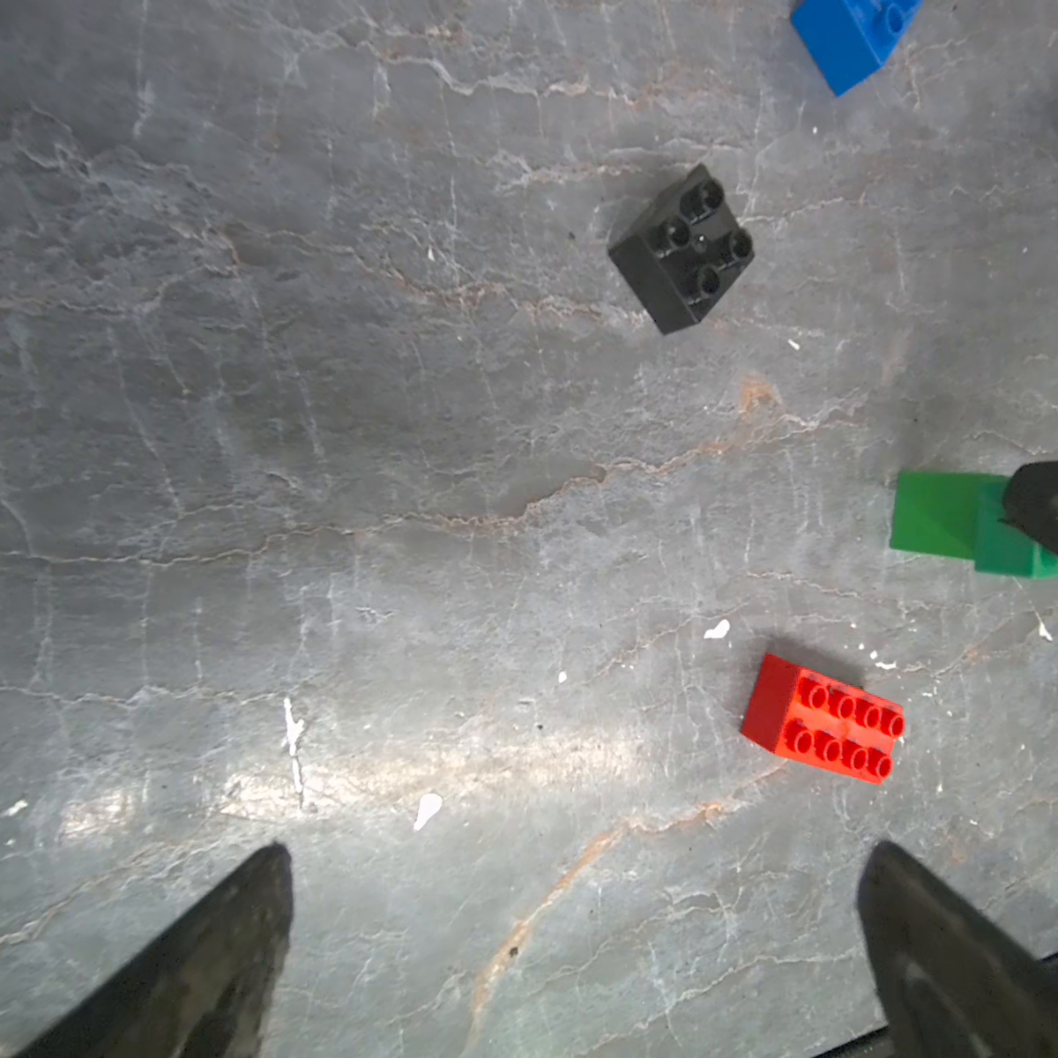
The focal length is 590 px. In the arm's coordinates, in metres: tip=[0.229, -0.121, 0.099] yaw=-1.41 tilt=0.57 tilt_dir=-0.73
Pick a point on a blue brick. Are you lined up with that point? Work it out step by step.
Blue brick: at (851, 38)
Where the gripper would land: (434, 681)
Error right in the image: about 0.144 m
Error up in the image: about 0.193 m
Image right, in the arm's axes = (cos(yaw), sin(yaw)) = (cos(-1.41), sin(-1.41)) = (0.160, -0.987)
Image up, in the arm's axes = (-sin(yaw), cos(yaw)) = (0.987, 0.160)
Move = error right * image right + error up * image up = 0.144 * (0.160, -0.987) + 0.193 * (0.987, 0.160) = (0.214, -0.111) m
New position = tip + move = (0.229, -0.121) + (0.214, -0.111) = (0.443, -0.232) m
Length of the move = sqrt(0.214^2 + (-0.111)^2) = 0.241 m
Lined up (within 0.02 m)? 0.241 >= 0.02, so no
